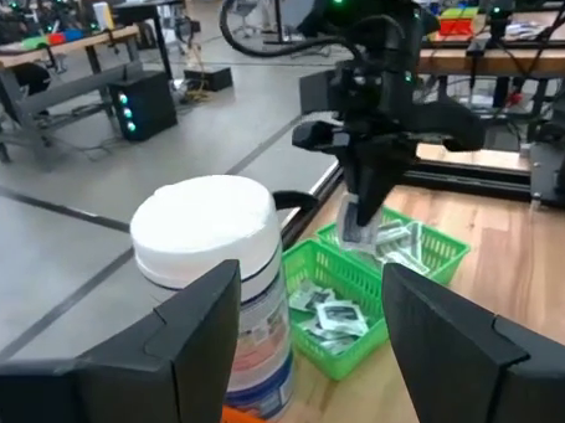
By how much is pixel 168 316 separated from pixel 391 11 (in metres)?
0.347

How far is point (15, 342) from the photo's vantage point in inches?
66.09

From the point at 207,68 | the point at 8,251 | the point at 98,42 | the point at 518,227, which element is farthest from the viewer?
the point at 207,68

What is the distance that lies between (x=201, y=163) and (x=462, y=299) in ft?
10.106

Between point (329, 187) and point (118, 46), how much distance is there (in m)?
4.062

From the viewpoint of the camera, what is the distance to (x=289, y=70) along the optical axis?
5.163 m

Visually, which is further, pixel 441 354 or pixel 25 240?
pixel 25 240

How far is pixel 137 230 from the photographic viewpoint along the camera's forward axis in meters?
0.276

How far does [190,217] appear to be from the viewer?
0.280m

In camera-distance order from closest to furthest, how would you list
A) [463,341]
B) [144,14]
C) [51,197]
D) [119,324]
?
[463,341]
[119,324]
[51,197]
[144,14]

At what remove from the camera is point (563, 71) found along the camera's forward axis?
131.5 cm

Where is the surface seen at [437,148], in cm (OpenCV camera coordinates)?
(30.5, -12.4, 78.7)

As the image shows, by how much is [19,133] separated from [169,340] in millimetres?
4037

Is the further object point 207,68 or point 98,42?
point 207,68

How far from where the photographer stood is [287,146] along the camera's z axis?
313.8 centimetres

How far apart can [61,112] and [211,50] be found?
8.990 ft

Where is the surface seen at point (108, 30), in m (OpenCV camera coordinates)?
(-1.470, -1.532, 3.383)

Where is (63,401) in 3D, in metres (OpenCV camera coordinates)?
(-0.019, 0.016, 0.034)

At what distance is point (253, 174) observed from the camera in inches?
110.38

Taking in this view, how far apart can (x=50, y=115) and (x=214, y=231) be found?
404.1 cm

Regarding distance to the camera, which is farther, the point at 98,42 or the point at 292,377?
the point at 98,42

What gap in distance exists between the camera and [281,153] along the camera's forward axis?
3.064m

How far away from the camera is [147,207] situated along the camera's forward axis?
297mm
